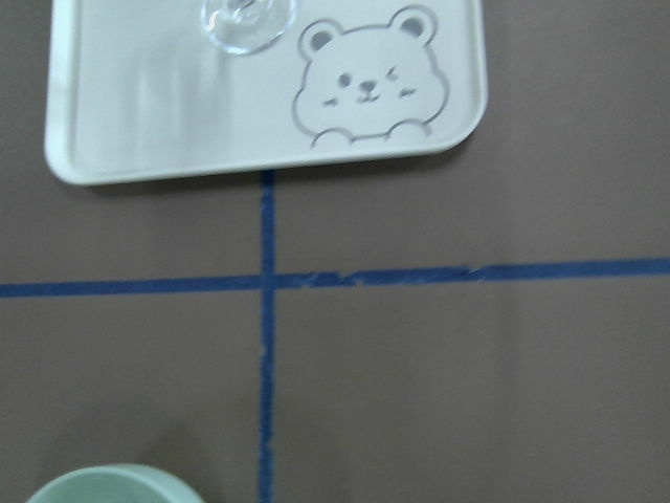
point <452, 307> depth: 30.3 centimetres
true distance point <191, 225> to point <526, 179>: 22.6 centimetres
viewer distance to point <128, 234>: 34.9 centimetres
